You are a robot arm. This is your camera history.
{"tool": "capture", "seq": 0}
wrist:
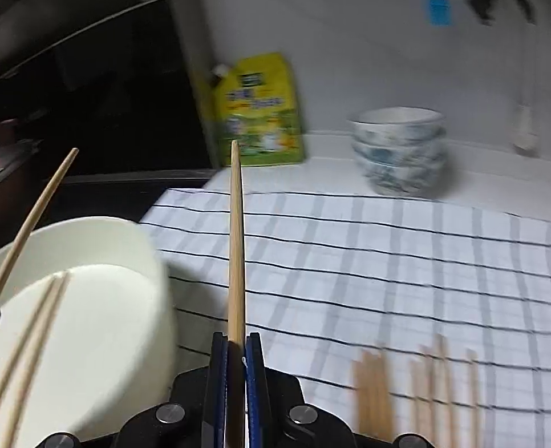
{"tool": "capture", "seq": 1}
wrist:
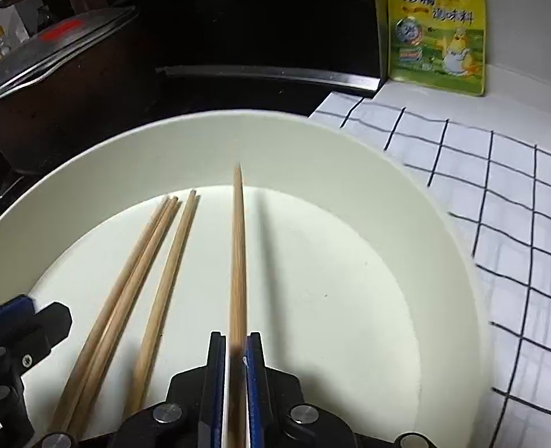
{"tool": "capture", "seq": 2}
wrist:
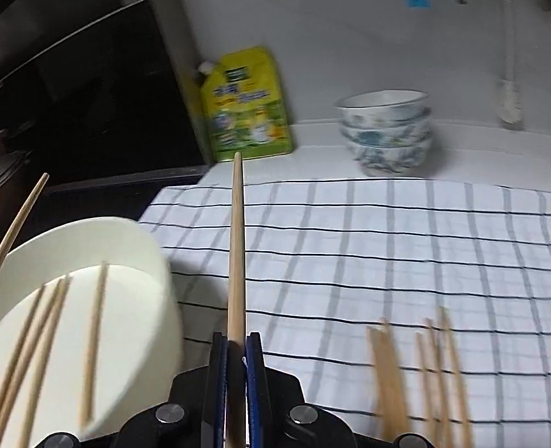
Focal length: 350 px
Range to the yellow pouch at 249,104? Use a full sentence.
The distance from the camera to the yellow pouch at 249,104 comes out to 0.526 meters.
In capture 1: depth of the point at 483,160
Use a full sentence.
The photo places the point at 483,160 at a depth of 0.267 meters.
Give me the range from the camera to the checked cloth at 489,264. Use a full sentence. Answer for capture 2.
The photo places the checked cloth at 489,264 at a depth of 0.290 meters.
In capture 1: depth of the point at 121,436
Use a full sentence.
In camera coordinates, the point at 121,436 has a depth of 0.059 meters.
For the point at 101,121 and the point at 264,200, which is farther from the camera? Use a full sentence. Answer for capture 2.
Of the point at 101,121 and the point at 264,200, the more distant from the viewpoint is the point at 101,121.
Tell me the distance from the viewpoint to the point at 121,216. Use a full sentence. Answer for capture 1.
The depth of the point at 121,216 is 0.249 meters.
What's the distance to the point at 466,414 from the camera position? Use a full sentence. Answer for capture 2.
The point at 466,414 is at a depth of 0.185 meters.
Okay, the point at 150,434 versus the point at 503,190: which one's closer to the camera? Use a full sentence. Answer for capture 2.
Of the point at 150,434 and the point at 503,190, nearest the camera position is the point at 150,434.
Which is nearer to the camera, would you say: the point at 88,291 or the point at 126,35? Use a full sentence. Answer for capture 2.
Comparing the point at 88,291 and the point at 126,35, the smaller distance from the camera belongs to the point at 88,291.
